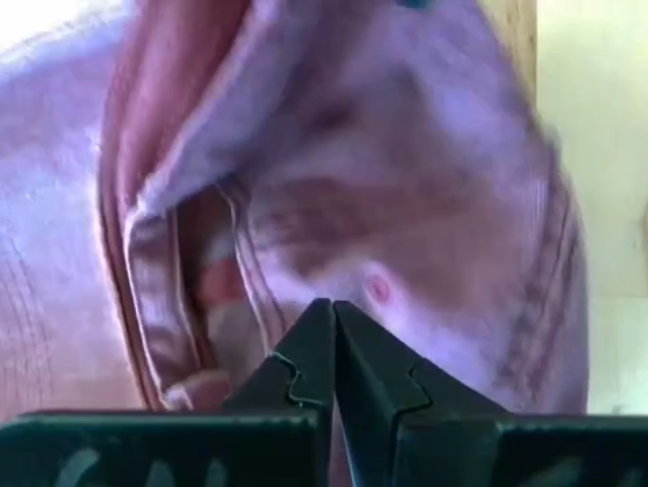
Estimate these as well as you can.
> How far is the hat at x=405, y=203 from me, looking through this camera? Reply in plain English.
Around 138 mm.
> distance camera the surface at x=537, y=241
Reply in plain English.
About 126 mm.
> When you look at this photo, can you tell me which of the two, the surface at x=190, y=376 or the surface at x=424, y=403, is positioned farther away from the camera that took it? Reply in plain English.
The more distant is the surface at x=190, y=376.
> How far is the hat at x=405, y=203 from the surface at x=537, y=241? Reply in plain English.
Looks like 38 mm.
> How much distance lies between the surface at x=424, y=403 and the surface at x=144, y=178, point to point? Reply in plain English.
About 116 mm apart.
> For this image, determine the depth of the surface at x=44, y=151. Reply in plain English.
Approximately 158 mm.
> What is the depth value of the surface at x=353, y=161? Reply in plain English.
143 mm from the camera.
